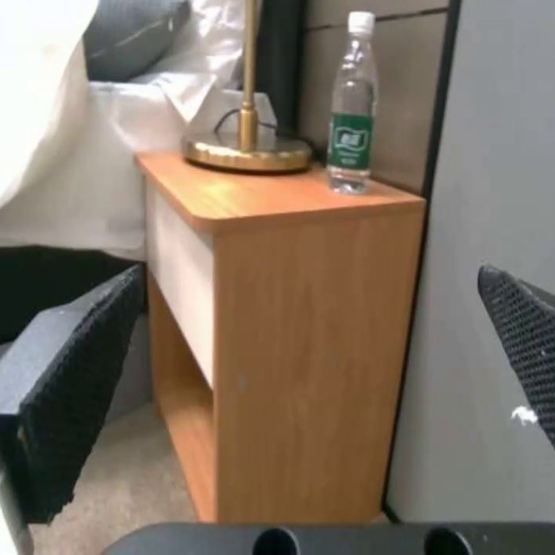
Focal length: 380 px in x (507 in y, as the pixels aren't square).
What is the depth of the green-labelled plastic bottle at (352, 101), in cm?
49.2
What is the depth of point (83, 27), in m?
0.581
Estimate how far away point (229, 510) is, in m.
0.560
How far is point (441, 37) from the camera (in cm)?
46.1
